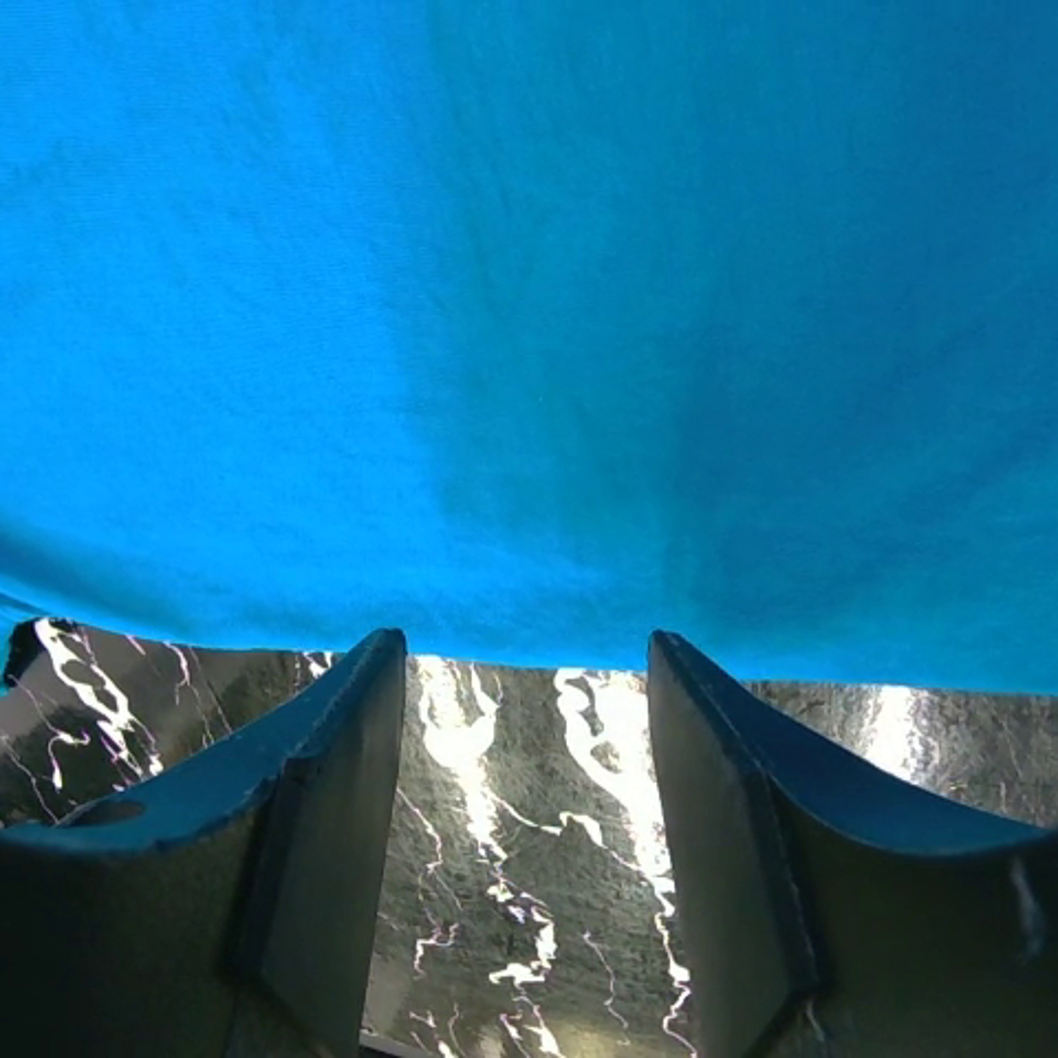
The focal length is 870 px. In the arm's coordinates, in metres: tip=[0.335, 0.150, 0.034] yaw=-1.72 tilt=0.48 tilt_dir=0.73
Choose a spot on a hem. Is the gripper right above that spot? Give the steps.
Hem: at (547, 629)
Spot straight below the gripper: (567, 580)
Offset right in the picture ≈ -0.004 m
Offset up in the picture ≈ -0.013 m
Picture right, in the arm's axes = (cos(yaw), sin(yaw)) = (cos(-1.72), sin(-1.72)) = (-0.149, -0.989)
Picture up, in the arm's axes = (-sin(yaw), cos(yaw)) = (0.989, -0.149)
Move = offset right * picture right + offset up * picture up = -0.004 * (-0.149, -0.989) + (-0.013) * (0.989, -0.149) = (-0.012, 0.006) m
New position = tip + move = (0.335, 0.150) + (-0.012, 0.006) = (0.323, 0.156) m
Length of the move = sqrt((-0.012)^2 + 0.006^2) = 0.013 m
Lined up (within 0.02 m)? 0.013 < 0.02, so yes
